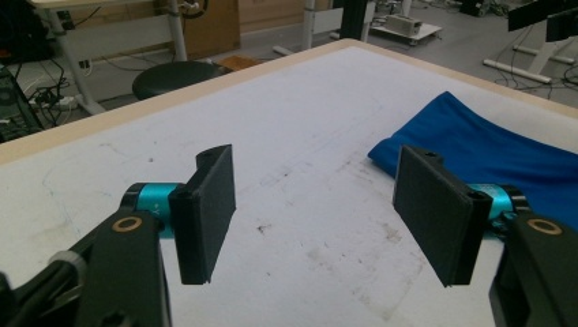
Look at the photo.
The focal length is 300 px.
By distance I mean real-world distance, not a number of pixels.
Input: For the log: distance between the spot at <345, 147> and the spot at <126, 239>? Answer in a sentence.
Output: That's roughly 32.1cm.
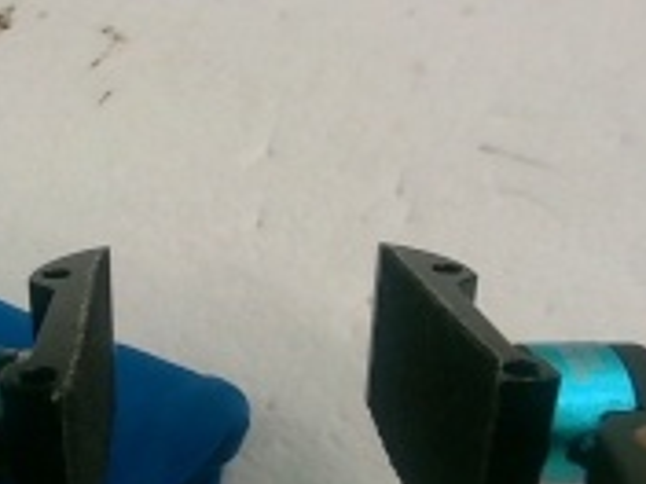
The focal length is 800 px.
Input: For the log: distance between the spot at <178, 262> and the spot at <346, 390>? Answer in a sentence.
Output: That's roughly 4.2cm.
